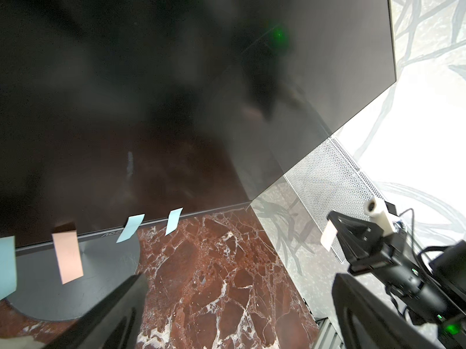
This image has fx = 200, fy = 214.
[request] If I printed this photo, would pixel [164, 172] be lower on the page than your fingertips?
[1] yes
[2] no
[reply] [2] no
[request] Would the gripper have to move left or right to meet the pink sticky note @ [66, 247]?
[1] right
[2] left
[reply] [2] left
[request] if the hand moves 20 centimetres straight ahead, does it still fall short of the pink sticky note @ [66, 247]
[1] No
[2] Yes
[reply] [1] No
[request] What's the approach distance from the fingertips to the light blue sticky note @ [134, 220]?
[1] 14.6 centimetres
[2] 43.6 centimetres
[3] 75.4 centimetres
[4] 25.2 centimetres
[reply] [1] 14.6 centimetres
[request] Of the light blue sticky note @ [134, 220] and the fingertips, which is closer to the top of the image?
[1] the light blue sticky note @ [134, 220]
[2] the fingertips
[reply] [1] the light blue sticky note @ [134, 220]
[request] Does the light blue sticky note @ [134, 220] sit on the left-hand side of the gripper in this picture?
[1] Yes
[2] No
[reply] [1] Yes
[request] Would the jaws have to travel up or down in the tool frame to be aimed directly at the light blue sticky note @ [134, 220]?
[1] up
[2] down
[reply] [2] down
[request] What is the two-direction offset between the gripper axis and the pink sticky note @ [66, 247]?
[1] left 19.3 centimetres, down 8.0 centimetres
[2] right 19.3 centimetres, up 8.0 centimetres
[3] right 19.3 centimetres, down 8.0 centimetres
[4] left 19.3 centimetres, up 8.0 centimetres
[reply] [1] left 19.3 centimetres, down 8.0 centimetres
